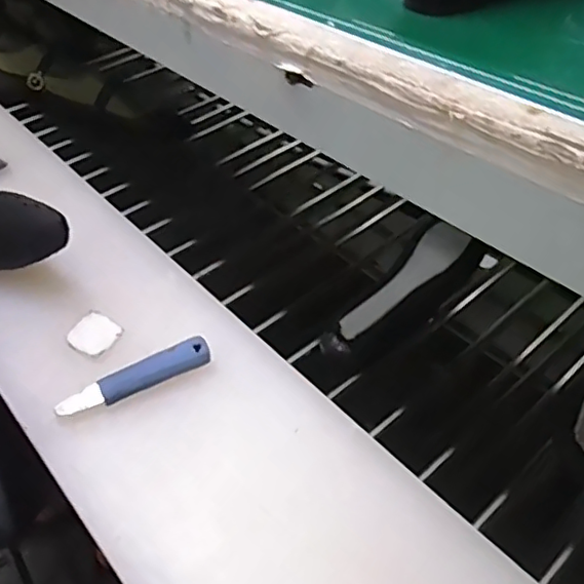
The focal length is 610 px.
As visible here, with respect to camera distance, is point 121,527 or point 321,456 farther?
point 321,456

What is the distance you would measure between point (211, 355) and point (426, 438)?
23.6cm

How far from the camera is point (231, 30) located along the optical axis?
48.8 cm

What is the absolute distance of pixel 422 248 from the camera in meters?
0.72

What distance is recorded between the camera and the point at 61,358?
62.4 cm

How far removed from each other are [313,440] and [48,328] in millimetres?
306

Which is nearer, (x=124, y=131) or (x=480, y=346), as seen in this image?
(x=480, y=346)

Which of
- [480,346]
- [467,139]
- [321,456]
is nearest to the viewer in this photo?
[467,139]

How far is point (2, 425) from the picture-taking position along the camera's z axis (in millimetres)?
775

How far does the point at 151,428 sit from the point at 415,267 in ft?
1.13

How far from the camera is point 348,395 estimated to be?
2.210 ft

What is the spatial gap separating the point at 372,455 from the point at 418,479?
47 mm

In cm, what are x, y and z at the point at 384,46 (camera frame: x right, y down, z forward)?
(6.5, -17.1, 42.3)

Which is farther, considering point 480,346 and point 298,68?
point 480,346

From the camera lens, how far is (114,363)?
64.1cm

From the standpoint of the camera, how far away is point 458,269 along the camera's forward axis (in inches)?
27.76

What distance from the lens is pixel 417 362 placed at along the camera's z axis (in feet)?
2.27

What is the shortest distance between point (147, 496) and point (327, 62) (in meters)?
0.39

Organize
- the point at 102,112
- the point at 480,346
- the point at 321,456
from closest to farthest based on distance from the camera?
the point at 321,456 < the point at 480,346 < the point at 102,112

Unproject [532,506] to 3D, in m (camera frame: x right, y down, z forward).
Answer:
(0.221, 0.198, 0.581)

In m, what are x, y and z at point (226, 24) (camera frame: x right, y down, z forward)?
(-0.054, -0.219, 0.489)

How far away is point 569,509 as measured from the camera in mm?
569

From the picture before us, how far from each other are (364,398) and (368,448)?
0.09 meters
